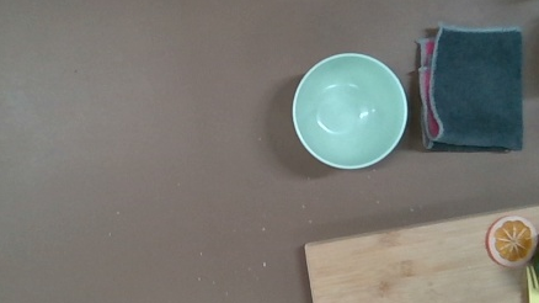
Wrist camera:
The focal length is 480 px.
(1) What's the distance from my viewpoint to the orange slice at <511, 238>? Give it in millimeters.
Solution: Close to 533 mm.
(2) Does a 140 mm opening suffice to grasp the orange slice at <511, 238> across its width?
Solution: Yes.
